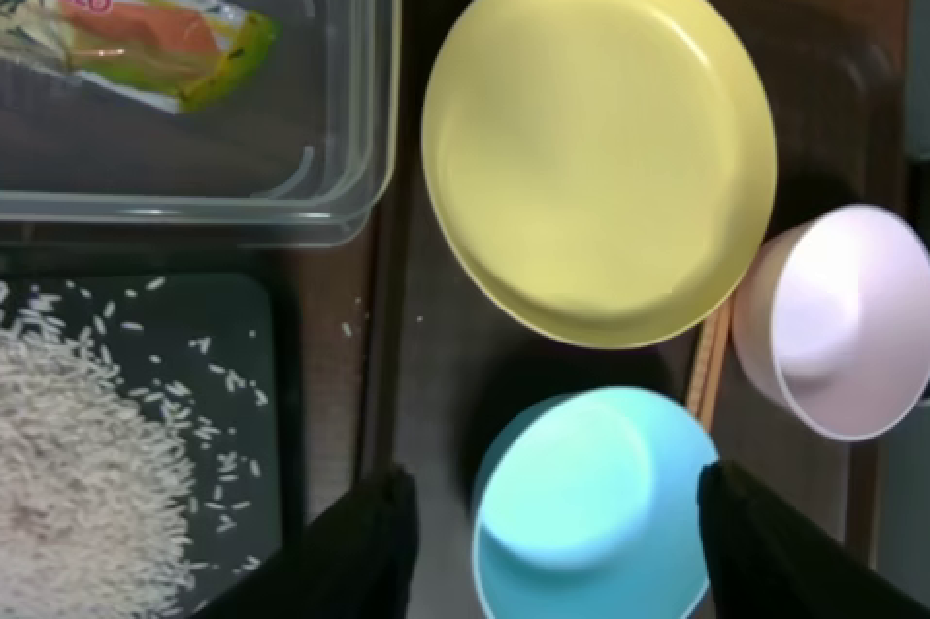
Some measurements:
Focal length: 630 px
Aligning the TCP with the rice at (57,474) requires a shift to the left.
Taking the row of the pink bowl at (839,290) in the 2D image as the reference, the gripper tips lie below it.
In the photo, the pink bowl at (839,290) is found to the right of the gripper.
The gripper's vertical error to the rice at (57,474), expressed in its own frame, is 9.4 cm down.
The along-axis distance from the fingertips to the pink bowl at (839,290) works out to 25.2 cm.
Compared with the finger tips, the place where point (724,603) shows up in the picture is lower.
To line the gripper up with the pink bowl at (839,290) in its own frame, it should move 16.6 cm to the right and 9.8 cm down.
